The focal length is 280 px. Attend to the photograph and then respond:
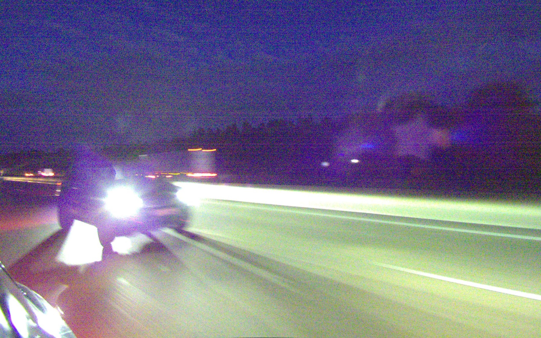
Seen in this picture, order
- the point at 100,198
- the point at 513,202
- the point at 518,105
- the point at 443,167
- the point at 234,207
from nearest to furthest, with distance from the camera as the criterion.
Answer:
the point at 513,202 → the point at 100,198 → the point at 234,207 → the point at 443,167 → the point at 518,105

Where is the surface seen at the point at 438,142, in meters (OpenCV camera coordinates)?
(19.26, -2.75, 31.44)

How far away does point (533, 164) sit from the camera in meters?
29.1

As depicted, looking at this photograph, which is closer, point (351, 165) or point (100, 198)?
point (100, 198)

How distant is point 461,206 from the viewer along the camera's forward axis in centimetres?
771

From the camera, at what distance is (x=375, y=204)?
9.13 metres

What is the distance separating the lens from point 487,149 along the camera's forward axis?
30587mm

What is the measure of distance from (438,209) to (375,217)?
1.69 meters

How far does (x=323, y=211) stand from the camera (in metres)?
9.68

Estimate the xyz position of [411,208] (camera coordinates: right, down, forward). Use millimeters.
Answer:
(4356, 1191, 8448)

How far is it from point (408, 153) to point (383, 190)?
28864 mm

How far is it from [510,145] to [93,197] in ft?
129

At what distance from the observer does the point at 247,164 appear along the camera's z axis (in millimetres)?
49201

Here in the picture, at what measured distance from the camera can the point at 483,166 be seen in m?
30.1

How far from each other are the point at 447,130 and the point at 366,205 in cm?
2903

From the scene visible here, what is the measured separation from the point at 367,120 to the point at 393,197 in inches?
1464

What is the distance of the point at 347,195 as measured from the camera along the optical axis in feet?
32.5

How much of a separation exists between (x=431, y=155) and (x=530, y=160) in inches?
376

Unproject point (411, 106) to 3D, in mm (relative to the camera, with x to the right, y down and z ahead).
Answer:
(21251, -8795, 41224)

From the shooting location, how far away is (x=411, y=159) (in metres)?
33.5

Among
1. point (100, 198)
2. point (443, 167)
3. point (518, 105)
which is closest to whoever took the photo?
point (100, 198)

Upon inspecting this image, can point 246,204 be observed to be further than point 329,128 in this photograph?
No

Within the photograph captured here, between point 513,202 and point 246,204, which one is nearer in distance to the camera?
point 513,202
